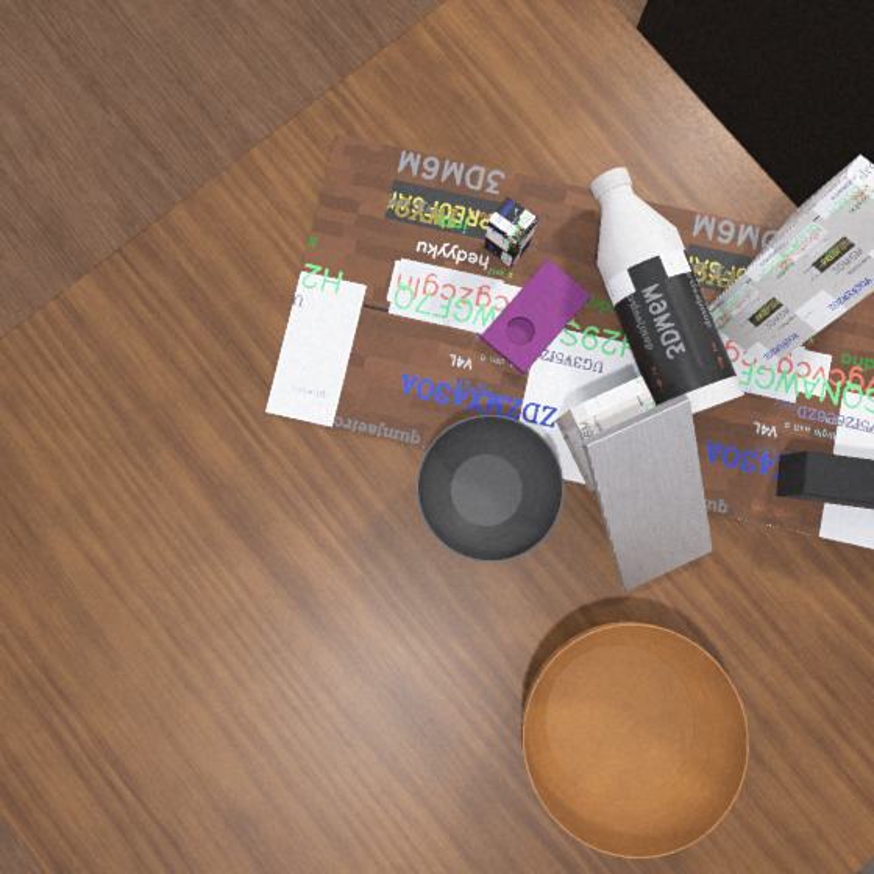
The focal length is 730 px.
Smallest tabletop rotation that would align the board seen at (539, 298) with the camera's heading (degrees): 41
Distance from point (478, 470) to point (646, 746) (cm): 24.7
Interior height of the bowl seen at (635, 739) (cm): 4.7
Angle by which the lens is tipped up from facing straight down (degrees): 6
